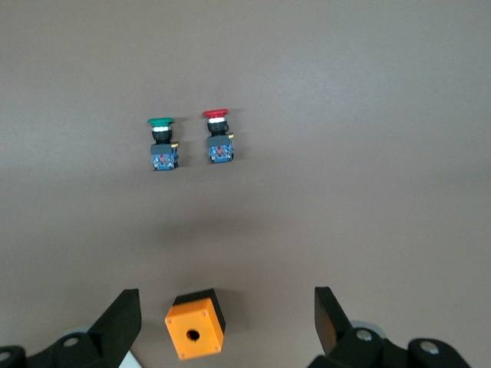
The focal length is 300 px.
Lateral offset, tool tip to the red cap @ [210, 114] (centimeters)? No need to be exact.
left by 4
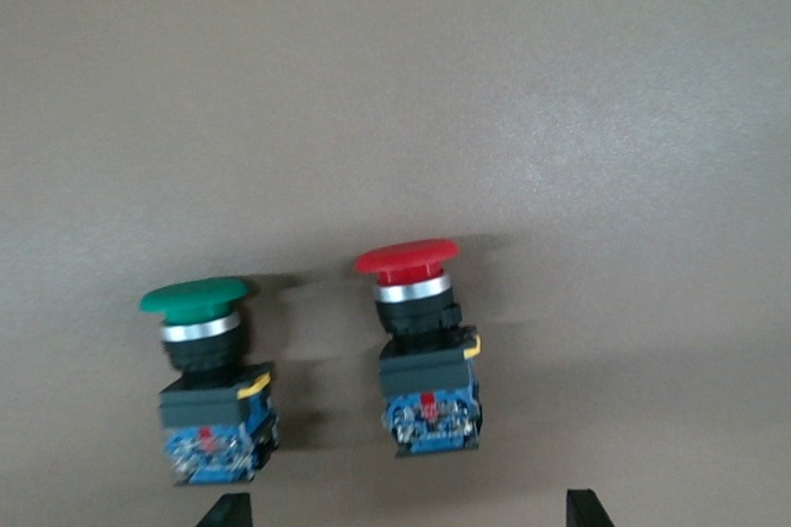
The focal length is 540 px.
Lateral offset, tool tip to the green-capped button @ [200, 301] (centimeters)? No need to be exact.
left by 8
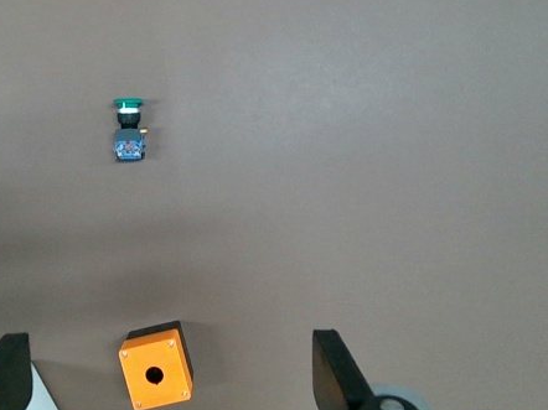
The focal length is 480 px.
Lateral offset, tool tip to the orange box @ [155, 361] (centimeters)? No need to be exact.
left by 4
